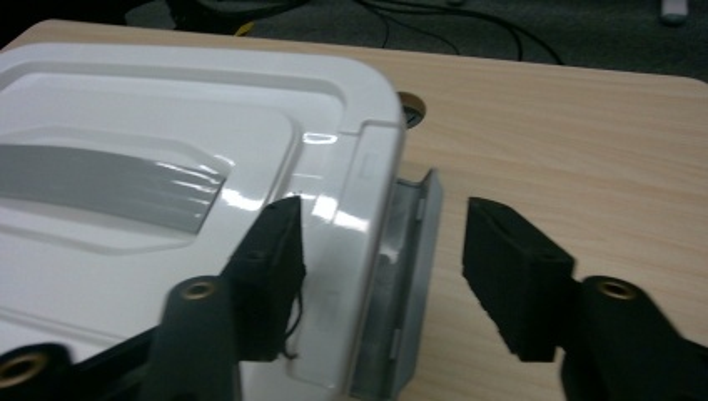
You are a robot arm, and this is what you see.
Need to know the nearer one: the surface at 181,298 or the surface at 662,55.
Pretty sure it's the surface at 181,298.

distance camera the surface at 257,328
That's 0.07 m.

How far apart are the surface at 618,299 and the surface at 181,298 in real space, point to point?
It's about 0.08 m.

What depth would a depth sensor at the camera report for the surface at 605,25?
About 1.34 m.

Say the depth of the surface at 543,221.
Roughly 0.25 m from the viewpoint.

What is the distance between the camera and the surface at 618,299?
Around 0.06 m.

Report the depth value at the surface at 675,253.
0.23 m or so.

